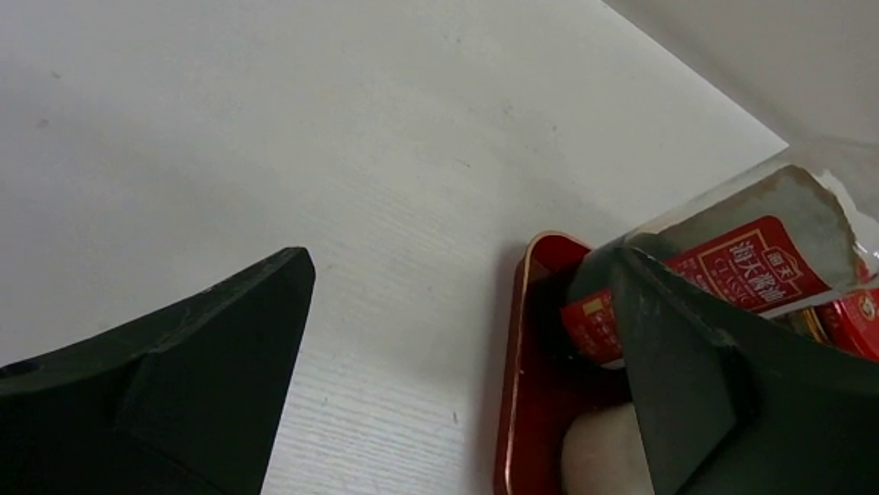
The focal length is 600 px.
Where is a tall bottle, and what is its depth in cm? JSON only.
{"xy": [821, 223], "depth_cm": 21.8}
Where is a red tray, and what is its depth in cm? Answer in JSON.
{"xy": [544, 396], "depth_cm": 31.6}
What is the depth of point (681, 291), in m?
0.110
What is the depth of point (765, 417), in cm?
7.1
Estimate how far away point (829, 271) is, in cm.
22.1
